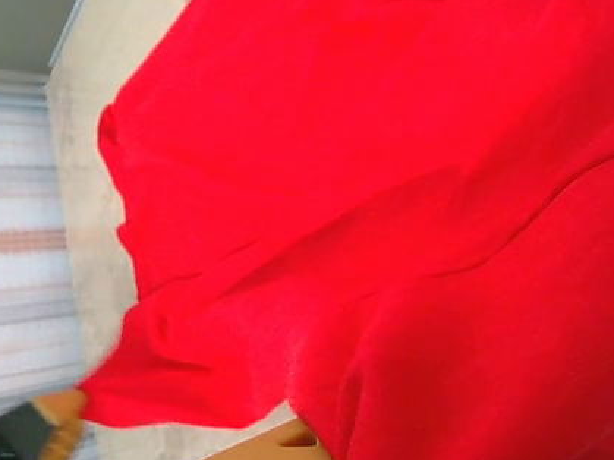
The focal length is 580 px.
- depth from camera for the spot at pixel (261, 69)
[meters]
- Close to 0.409 m.
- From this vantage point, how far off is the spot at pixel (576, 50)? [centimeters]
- Close to 20.8 cm.
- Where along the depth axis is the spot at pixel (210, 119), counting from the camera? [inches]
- That's 18.4 in.
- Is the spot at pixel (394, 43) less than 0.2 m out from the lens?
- No.
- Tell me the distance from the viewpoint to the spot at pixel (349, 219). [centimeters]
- 33.0 cm or so.
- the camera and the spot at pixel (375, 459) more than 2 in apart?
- Yes.
